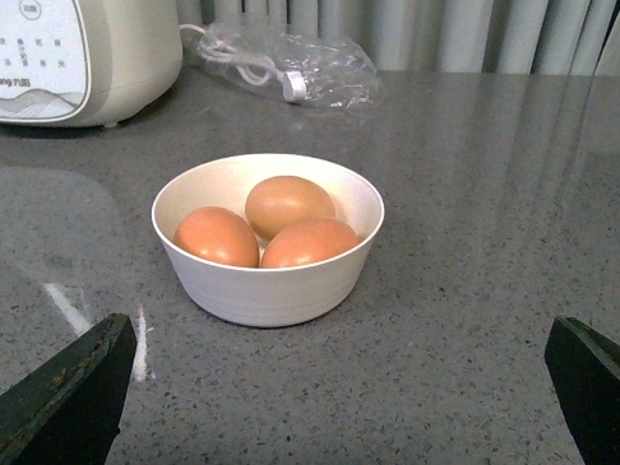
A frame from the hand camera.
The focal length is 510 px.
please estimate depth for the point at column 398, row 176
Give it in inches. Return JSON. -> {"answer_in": 15.7}
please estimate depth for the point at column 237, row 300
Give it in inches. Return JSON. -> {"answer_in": 9.1}
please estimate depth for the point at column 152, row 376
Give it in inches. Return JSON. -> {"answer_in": 8.8}
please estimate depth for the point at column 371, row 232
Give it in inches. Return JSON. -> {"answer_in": 10.3}
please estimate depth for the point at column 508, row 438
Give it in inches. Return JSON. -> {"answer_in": 8.1}
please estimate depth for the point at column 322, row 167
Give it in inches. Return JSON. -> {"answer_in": 11.9}
